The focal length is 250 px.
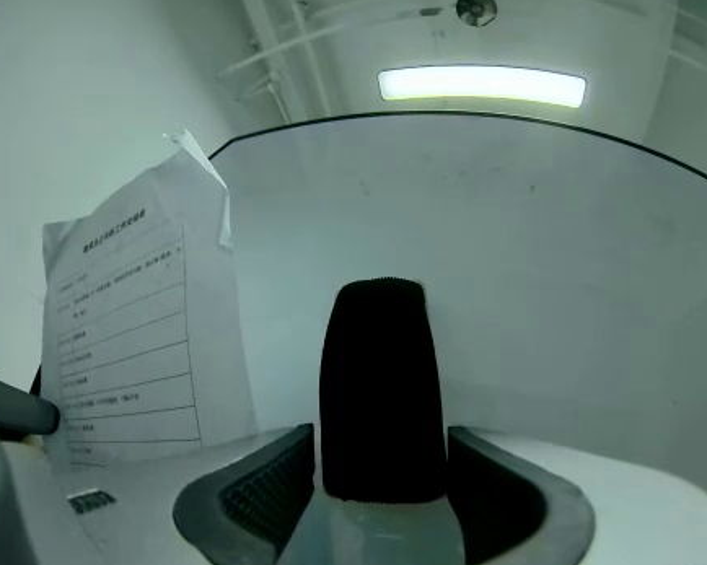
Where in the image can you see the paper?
(134,328)

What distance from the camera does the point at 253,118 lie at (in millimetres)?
1873

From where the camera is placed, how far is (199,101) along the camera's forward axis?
1.440 m

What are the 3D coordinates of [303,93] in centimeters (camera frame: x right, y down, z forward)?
(-44.6, -161.9, 182.9)

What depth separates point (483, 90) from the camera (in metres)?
1.103

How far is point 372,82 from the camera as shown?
5.700 feet

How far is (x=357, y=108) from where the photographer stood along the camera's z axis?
6.483 feet

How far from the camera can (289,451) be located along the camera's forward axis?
2.81 inches

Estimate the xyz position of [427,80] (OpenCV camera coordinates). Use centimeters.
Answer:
(40.6, -119.1, 118.0)

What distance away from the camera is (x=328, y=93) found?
73.13 inches

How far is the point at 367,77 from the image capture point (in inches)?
67.59
